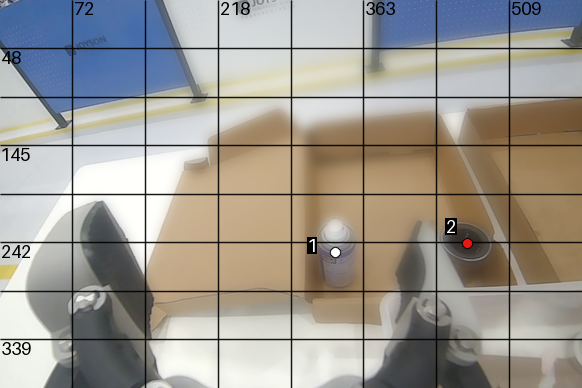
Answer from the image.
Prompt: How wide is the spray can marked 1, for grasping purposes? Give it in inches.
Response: ~1.6 inches

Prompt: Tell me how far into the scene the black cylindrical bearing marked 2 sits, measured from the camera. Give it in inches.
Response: ~13.0 inches

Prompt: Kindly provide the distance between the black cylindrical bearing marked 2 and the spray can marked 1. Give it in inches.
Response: ~6.0 inches

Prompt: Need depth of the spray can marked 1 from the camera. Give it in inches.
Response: ~12.8 inches

